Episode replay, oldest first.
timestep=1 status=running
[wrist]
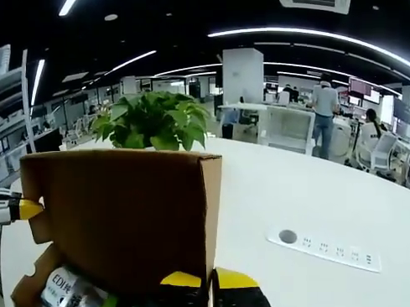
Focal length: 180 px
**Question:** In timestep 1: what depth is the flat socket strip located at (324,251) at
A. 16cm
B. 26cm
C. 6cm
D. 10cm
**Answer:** B

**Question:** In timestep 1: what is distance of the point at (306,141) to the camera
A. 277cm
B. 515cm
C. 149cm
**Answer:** C

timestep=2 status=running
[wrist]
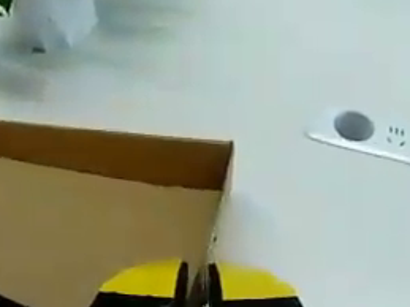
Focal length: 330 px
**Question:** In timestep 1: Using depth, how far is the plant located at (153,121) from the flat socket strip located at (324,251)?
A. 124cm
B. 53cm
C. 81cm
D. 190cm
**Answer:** B

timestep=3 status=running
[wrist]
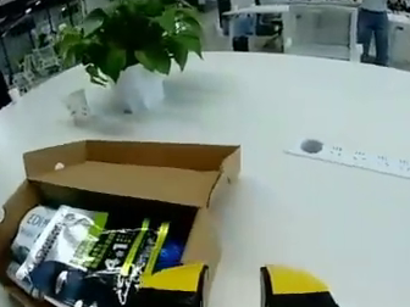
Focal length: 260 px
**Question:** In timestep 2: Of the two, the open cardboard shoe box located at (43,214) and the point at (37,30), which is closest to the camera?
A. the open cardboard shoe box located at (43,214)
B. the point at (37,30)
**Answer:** A

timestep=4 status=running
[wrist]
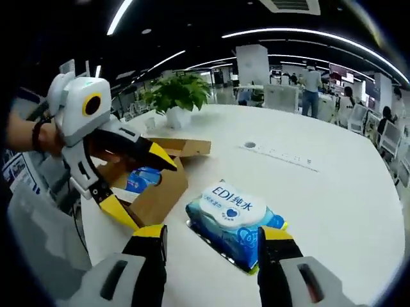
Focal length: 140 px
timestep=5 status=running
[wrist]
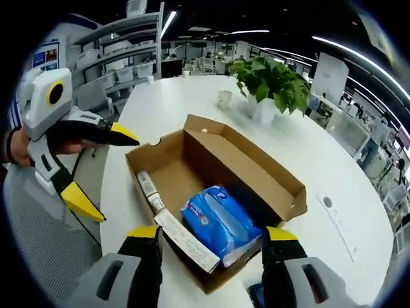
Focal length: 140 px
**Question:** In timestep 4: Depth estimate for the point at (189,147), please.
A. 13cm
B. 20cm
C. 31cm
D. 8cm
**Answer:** C

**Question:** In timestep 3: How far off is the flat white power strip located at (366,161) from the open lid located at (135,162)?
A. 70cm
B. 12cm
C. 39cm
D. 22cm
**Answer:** C

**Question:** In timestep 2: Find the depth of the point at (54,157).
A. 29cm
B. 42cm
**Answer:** A

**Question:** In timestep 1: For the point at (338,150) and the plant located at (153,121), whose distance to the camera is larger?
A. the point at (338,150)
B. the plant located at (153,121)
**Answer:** A

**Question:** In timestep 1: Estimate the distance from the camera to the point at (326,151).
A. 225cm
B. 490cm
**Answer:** A

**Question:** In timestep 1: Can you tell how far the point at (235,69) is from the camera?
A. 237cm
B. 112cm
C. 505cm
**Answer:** C

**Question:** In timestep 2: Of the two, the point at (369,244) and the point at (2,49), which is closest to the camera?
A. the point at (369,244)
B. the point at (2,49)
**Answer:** A

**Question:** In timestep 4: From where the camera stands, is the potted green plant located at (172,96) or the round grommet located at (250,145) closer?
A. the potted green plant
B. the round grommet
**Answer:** B

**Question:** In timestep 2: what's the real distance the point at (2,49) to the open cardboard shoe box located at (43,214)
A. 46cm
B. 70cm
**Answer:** A

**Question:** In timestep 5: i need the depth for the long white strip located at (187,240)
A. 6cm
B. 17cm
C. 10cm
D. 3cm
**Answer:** B

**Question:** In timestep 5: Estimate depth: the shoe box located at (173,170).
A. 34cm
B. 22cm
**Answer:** A

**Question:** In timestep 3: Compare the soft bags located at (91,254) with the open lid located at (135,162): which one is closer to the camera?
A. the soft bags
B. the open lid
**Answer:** A

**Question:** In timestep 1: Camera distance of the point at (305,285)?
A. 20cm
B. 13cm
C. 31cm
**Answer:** A

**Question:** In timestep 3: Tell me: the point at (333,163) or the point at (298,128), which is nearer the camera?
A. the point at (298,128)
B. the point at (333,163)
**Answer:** B

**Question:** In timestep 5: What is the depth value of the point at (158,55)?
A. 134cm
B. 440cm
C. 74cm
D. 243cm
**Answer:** A

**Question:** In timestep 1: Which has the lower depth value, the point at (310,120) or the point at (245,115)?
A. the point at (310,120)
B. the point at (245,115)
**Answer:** A

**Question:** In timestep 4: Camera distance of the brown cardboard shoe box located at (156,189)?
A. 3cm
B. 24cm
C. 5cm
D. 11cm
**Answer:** B

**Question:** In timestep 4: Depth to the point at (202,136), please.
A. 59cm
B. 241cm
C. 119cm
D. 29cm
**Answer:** A

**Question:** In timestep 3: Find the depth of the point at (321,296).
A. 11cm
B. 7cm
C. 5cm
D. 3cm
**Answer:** B

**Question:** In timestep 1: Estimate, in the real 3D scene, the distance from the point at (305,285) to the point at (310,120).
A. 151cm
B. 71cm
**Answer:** A

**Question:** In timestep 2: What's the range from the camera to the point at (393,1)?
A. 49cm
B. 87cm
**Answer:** A

